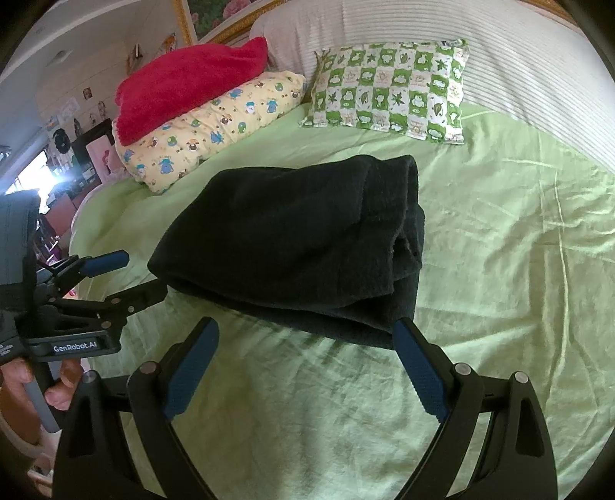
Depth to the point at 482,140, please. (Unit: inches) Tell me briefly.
11.3 inches.

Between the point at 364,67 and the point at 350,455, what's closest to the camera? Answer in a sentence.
I'd say the point at 350,455.

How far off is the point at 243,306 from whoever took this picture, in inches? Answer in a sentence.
I'd say 7.6 inches.

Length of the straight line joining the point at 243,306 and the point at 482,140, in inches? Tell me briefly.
Roughly 17.4 inches in a straight line.

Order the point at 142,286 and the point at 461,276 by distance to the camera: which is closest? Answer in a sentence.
The closer one is the point at 142,286.

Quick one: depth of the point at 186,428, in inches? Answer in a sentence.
The point at 186,428 sits about 5.0 inches away.

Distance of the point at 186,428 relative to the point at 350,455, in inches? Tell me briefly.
approx 4.7 inches

